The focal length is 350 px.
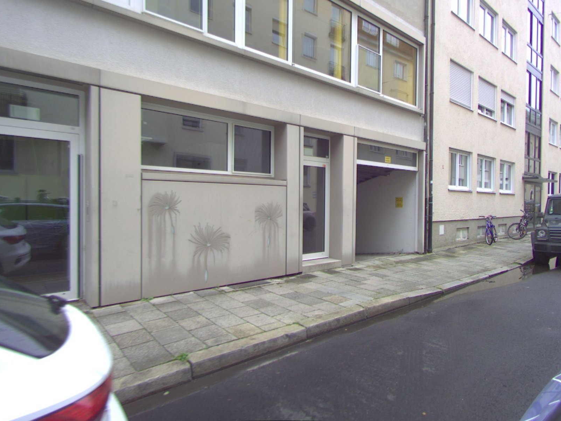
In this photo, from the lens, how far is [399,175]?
10.6 metres

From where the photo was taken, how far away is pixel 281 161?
6833 mm

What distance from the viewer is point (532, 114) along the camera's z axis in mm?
17877

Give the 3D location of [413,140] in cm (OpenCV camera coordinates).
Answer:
(361, -182, 936)

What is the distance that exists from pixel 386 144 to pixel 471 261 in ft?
12.3

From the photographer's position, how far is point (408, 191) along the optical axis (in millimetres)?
10341

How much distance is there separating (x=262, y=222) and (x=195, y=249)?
53.3 inches

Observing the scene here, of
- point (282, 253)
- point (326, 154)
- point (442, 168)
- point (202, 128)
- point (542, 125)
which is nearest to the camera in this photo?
point (282, 253)

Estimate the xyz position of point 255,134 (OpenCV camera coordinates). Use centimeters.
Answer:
(-53, -155, 741)

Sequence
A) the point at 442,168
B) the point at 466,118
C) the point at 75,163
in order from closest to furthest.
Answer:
1. the point at 75,163
2. the point at 442,168
3. the point at 466,118

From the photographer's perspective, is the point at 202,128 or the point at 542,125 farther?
the point at 542,125

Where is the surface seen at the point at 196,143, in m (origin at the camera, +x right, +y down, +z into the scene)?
(-1.98, -1.53, 8.23)

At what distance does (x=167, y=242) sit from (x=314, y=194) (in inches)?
167

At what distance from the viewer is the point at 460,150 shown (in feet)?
38.4

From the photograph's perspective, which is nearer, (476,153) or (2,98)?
(2,98)

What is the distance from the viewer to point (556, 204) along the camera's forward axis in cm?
1015

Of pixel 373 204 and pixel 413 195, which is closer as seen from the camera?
pixel 413 195

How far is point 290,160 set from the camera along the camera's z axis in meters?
6.68

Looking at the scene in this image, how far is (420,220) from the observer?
9.93 metres

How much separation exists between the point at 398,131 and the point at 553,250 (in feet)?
16.4

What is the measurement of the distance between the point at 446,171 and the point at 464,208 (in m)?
1.78

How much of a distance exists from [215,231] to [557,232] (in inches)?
347

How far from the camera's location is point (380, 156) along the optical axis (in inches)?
345
